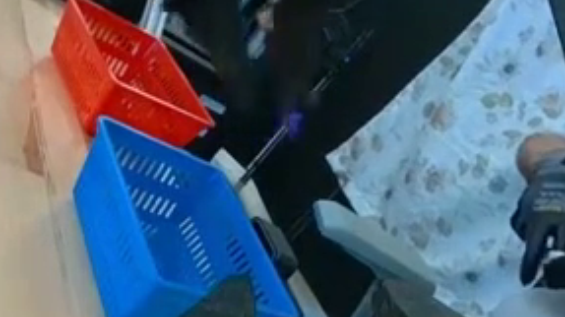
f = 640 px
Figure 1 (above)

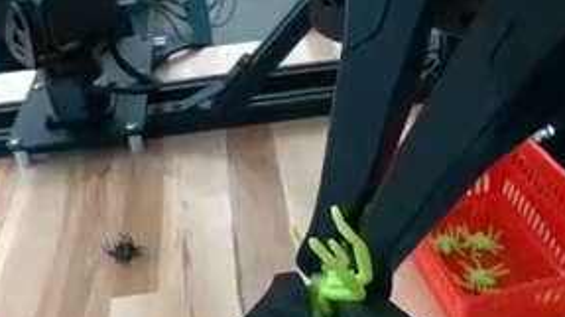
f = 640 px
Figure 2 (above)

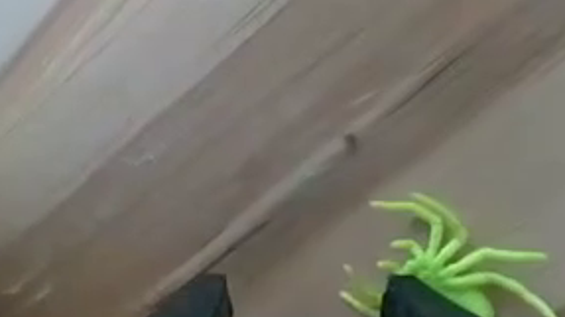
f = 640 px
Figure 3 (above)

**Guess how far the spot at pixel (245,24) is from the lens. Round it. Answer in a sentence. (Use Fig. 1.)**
The distance from the camera to the spot at pixel (245,24) comes out to 1 ft.

